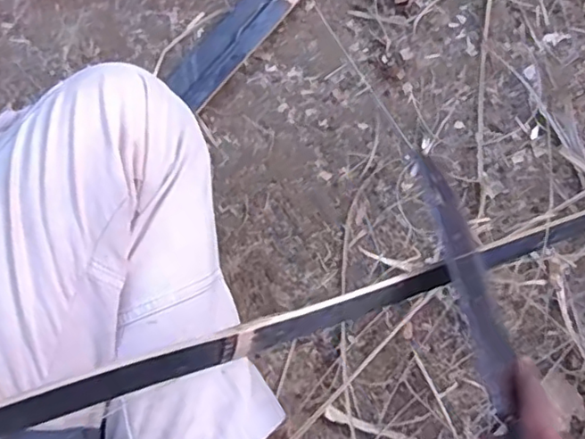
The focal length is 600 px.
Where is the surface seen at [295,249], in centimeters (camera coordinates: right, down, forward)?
(0.5, 3.3, 68.2)

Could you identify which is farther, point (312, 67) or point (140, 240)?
point (312, 67)

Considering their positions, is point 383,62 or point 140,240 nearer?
point 140,240

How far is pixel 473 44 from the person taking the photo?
0.728 metres

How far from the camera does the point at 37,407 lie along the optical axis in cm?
36.1

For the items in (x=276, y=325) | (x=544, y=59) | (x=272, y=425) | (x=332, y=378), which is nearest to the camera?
(x=276, y=325)

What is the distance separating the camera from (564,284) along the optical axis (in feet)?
2.125

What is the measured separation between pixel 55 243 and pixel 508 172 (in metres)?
0.497

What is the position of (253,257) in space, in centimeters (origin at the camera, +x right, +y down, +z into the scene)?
(-4.3, 4.2, 68.1)

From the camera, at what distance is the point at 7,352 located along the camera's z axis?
42.6 centimetres

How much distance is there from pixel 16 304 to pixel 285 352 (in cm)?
30.0

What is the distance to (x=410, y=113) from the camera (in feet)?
2.343

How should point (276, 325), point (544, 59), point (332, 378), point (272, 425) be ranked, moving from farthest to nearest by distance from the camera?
point (544, 59) → point (332, 378) → point (272, 425) → point (276, 325)

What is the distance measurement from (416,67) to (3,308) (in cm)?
52.3

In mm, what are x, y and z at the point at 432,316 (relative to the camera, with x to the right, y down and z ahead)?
(154, 106, 655)

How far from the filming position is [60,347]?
0.436 m

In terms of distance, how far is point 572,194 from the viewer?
2.203 ft

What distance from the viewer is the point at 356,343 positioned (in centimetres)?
65.1

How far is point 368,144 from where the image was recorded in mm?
707

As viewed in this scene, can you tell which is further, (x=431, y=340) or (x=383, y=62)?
(x=383, y=62)

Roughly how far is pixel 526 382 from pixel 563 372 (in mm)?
232

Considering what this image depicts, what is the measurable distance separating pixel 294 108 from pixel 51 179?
0.355 meters

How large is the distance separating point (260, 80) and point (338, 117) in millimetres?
109
